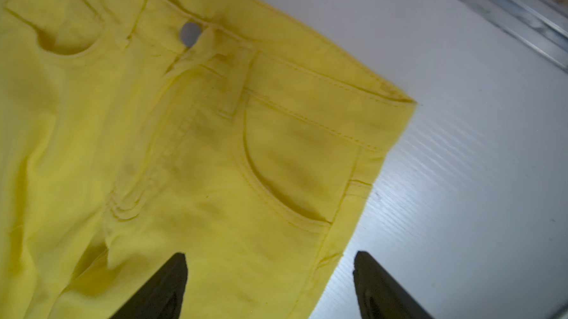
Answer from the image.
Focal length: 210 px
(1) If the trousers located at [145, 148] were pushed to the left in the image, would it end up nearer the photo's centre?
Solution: No.
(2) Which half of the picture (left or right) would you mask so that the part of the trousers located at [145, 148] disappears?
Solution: Left.
